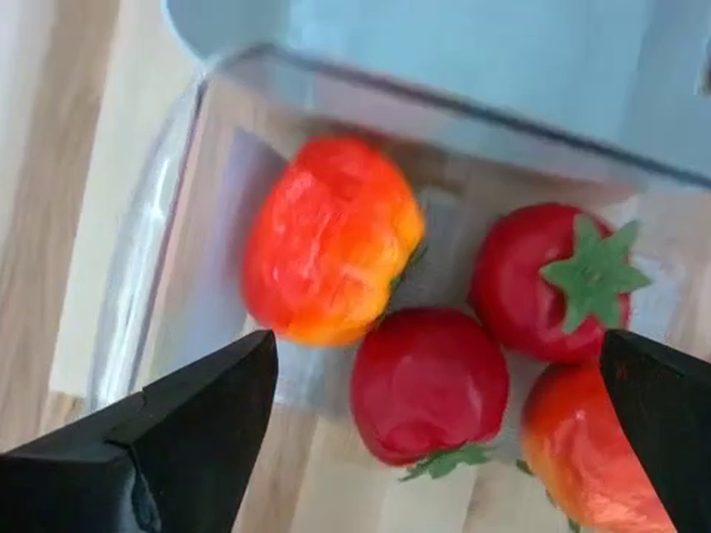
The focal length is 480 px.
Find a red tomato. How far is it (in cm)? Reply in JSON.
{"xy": [428, 372], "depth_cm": 17.5}
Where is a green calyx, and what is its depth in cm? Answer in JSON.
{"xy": [593, 276], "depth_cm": 17.2}
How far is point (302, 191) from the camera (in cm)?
16.4
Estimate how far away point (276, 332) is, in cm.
17.3
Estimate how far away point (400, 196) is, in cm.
17.0
